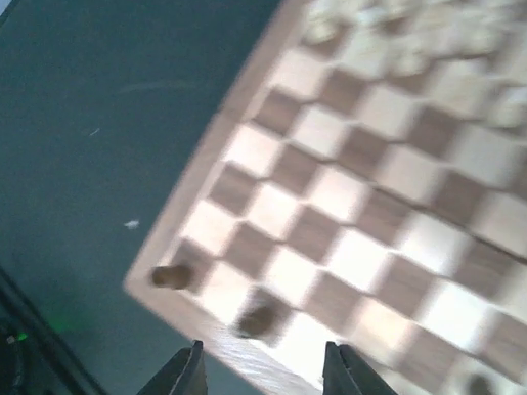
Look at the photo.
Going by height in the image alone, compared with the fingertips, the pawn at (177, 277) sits higher.
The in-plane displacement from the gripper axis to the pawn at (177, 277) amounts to 55 mm left and 72 mm down.
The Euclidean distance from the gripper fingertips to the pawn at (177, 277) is 174 mm.
